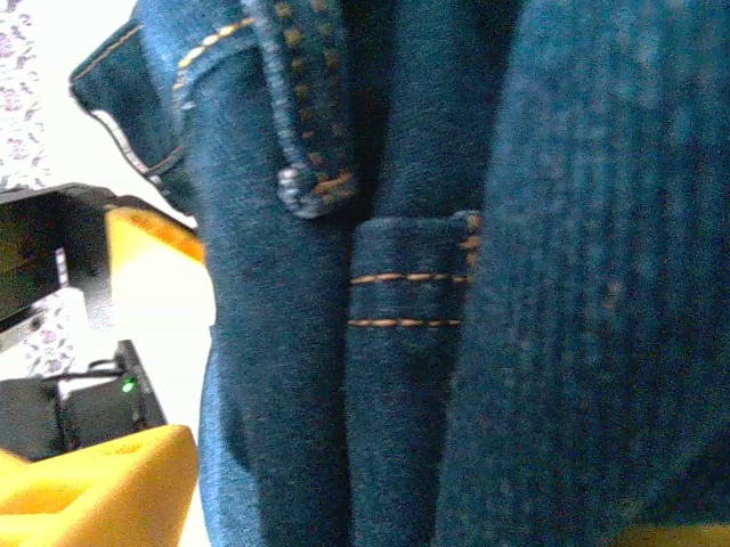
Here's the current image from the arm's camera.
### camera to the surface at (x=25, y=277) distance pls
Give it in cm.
About 16.4 cm from the camera.

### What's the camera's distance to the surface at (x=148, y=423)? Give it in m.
Somewhere near 0.438 m.

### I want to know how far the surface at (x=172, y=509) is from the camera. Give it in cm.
It's 8.4 cm away.

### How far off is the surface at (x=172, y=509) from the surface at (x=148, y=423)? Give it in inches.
It's about 16.1 in.

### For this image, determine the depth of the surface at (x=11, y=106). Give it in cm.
The depth is 53.2 cm.

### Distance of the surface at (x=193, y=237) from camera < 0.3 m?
Yes.

